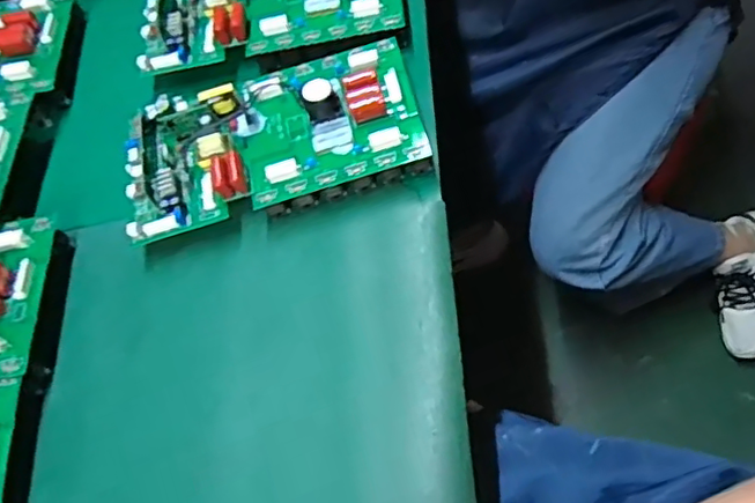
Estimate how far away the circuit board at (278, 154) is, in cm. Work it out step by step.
Endpoints: (127, 177), (415, 97)
Actual size ≈ 22.9 cm
Apparent size = sqrt((415 - 127)^2 + (177 - 97)^2) = 299 px
Focal length ≈ 650 px
Distance = focal length * actual size / apparent size = 650 * 22.9 / 299 = 49.8 cm
